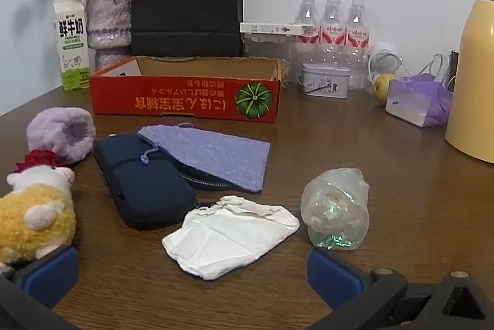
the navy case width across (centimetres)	7.0
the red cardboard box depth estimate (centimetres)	57.0
